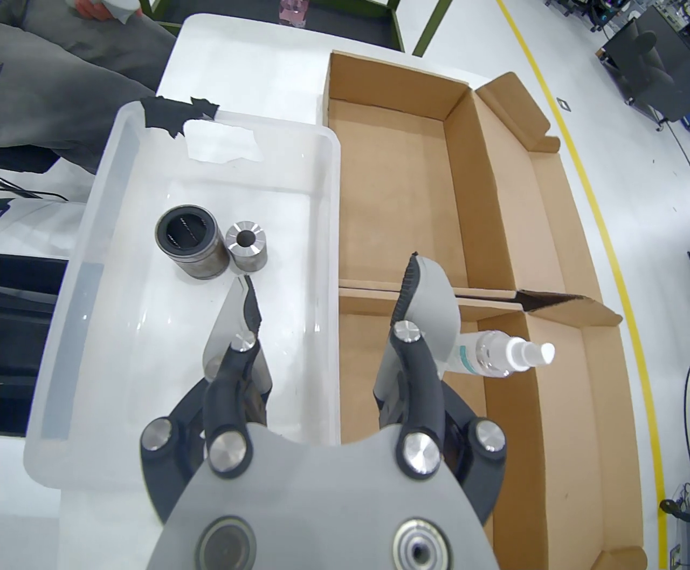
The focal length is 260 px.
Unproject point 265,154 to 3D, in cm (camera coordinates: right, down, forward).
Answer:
(-7.8, -12.9, 27.5)

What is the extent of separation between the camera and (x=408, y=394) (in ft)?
0.233

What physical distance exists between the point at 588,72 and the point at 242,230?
3631 mm

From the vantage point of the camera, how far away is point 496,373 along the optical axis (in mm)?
216

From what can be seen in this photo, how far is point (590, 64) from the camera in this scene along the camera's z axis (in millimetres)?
2218

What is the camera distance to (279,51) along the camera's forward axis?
403 mm

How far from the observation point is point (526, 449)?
251 mm

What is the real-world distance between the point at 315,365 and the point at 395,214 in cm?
22.2

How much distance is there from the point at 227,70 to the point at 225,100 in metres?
0.062

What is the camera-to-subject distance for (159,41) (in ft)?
1.456

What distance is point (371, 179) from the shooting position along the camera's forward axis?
1.190 ft

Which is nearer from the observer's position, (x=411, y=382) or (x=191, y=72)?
(x=411, y=382)

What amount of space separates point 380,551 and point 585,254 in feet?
1.873

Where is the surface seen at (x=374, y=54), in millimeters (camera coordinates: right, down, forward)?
(67, -397, 446)

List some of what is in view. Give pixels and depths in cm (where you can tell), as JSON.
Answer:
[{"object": "small spray bottle", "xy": [501, 353], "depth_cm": 20.5}, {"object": "dark linear bearing", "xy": [188, 243]}, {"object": "small steel bushing", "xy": [246, 248], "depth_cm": 25.1}]

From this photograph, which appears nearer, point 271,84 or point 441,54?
point 271,84

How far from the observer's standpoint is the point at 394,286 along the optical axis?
25.2cm

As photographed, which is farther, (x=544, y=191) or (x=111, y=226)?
(x=544, y=191)
